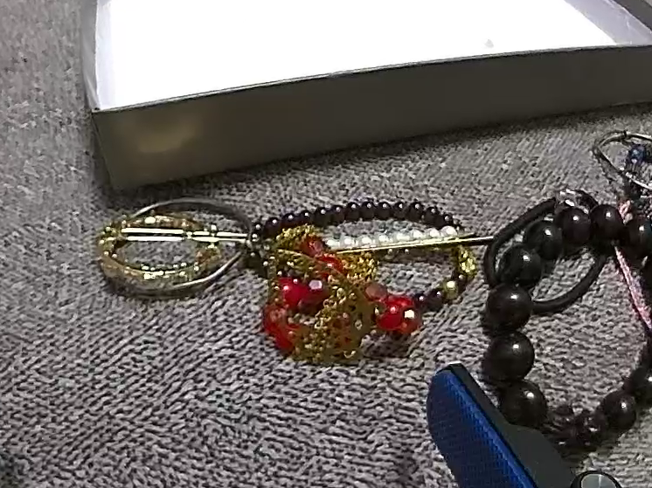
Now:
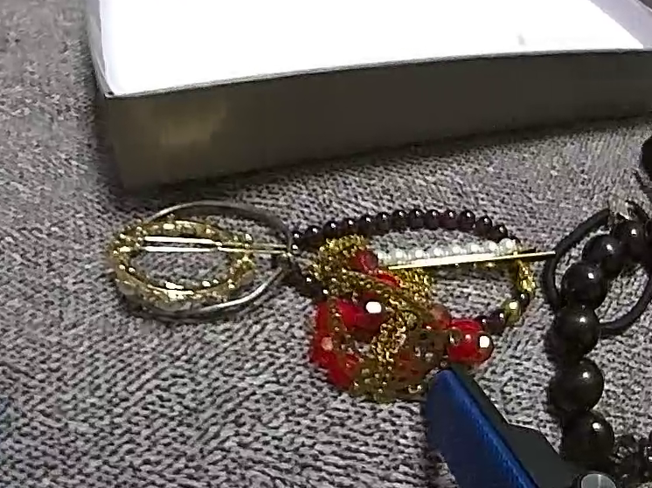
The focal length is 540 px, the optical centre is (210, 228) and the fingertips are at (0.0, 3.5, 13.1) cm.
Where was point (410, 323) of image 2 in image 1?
[343, 297]
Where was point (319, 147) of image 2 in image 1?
[289, 149]
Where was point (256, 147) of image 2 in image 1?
[231, 150]
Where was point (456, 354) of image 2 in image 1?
[388, 324]
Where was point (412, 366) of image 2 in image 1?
[344, 333]
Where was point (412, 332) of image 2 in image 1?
[344, 304]
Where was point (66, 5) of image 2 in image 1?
[70, 27]
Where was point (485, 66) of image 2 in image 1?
[449, 69]
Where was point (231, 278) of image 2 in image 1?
[196, 262]
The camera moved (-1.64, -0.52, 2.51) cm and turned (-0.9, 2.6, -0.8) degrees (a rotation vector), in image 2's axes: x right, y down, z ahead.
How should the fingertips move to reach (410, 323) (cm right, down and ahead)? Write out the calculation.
In image 1: (343, 297)
Lens distortion: significant, but it mostly cancels in the depth
Without the rotation = (343, 297) rotated by (0.9, -2.6, 0.8) degrees = (316, 289)
Disparity in x = 316 − 410 = -94 px
Pixels from centre = 316 − 210 = 106 px
Depth = (focal length × move right − pixels from centre × move ahead) / disparity = (540 × (-1.64) − 106 × 2.51) / (-94) = (-885.6 − 266.06) / (-94) = -1151.66 / (-94) = 12.3 cm
Right of the camera ≈ 4.8 cm
Down from the camera ≈ 2.3 cm
Offset = (right, down, depth) − fingertips = (4.8, 2.3, 12.3) − (0.0, 3.5, 13.1) = (4.8, -1.2, -0.8) cm
Is that point where the fingertips would close? maybe
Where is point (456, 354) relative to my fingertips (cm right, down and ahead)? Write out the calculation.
In image 1: (388, 324)
Lens distortion: too large to triangulate
Depth by eye ≈ 11.4 cm
Right of the camera ≈ 5.7 cm
Down from the camera ≈ 3.0 cm
Offset = (right, down, depth) − fingertips = (5.7, 3.0, 11.4) − (0.0, 3.5, 13.1) = (5.7, -0.5, -1.7) cm
Is that point where the fingertips would close? no
